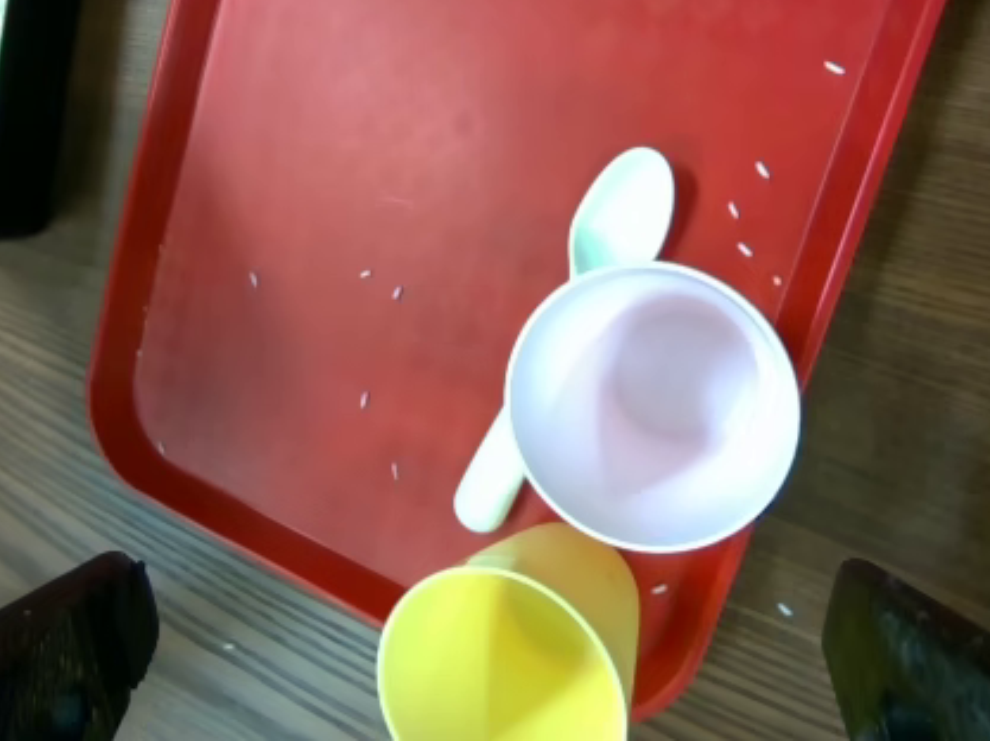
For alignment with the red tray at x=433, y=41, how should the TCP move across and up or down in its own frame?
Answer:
2.1 centimeters left; 4.2 centimeters up
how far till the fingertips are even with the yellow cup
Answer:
14.0 centimeters
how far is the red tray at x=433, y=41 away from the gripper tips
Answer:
26.0 centimeters
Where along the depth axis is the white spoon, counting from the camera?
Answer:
27.4 centimeters
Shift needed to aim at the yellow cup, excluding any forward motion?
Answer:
0.9 centimeters right; 16.5 centimeters down
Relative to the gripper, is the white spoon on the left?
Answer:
No
